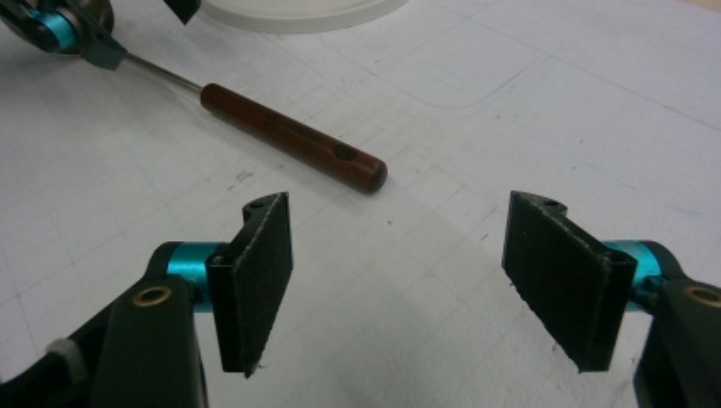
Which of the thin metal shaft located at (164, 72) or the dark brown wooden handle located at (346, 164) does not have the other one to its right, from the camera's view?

the dark brown wooden handle

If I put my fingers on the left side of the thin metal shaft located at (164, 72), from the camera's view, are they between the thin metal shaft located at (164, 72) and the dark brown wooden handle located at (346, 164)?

no

